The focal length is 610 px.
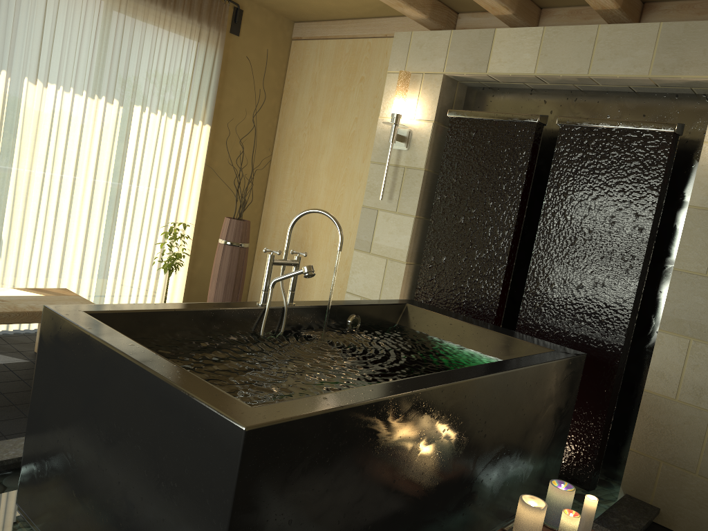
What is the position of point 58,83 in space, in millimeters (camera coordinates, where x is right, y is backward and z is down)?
(-1881, -3902, -1100)

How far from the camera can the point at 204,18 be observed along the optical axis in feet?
15.0

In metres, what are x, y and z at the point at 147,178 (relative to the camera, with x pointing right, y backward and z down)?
(-1.52, -4.52, -0.57)

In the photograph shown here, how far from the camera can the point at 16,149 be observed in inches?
150

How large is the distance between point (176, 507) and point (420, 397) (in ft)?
2.52

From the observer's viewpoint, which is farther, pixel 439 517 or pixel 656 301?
pixel 656 301

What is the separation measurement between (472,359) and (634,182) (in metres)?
1.25

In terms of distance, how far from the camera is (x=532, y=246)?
3778 mm

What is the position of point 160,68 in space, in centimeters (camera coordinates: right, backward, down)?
(-139, -440, -135)

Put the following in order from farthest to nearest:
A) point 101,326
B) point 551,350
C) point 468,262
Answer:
point 468,262 → point 551,350 → point 101,326

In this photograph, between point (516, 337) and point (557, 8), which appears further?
point (557, 8)

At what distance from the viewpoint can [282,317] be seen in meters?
2.75

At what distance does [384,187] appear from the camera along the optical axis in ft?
13.2

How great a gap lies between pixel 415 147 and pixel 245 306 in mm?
1896

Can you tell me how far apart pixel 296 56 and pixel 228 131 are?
903 millimetres

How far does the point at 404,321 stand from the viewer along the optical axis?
11.2 feet

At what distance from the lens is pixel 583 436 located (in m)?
3.25

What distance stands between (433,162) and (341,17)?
1676 mm

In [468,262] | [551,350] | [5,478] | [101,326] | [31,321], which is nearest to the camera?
[101,326]

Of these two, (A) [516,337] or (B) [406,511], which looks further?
(A) [516,337]

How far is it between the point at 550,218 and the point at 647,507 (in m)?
1.53

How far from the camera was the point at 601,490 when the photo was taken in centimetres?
323

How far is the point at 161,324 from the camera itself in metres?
2.28
